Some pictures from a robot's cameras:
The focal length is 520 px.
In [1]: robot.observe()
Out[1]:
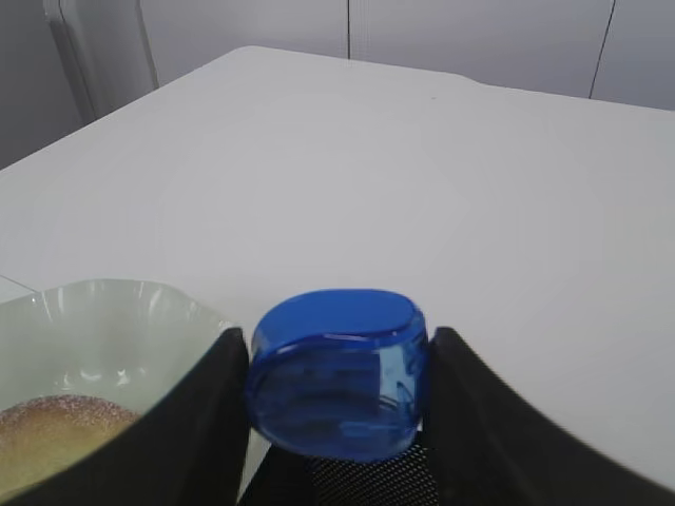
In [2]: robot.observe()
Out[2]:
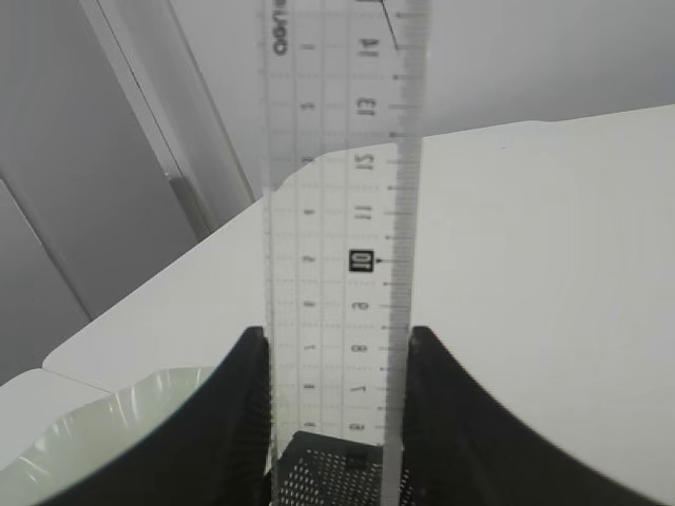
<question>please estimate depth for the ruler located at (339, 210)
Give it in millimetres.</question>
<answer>98</answer>
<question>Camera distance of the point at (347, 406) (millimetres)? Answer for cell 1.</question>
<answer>108</answer>
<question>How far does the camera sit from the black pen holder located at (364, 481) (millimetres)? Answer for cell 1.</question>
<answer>237</answer>
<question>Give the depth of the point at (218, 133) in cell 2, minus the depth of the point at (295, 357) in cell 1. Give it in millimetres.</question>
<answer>1132</answer>
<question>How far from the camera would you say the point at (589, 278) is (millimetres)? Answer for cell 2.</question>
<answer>391</answer>
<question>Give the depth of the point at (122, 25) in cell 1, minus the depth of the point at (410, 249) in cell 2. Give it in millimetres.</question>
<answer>1049</answer>
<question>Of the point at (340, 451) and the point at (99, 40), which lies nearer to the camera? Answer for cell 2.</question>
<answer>point at (340, 451)</answer>
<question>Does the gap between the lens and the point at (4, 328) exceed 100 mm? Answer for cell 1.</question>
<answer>yes</answer>
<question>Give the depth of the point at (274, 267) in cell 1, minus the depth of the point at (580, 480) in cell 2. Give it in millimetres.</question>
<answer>391</answer>
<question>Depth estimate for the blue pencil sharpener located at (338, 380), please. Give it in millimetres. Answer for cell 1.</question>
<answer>105</answer>
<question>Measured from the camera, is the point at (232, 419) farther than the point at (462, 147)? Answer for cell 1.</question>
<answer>no</answer>
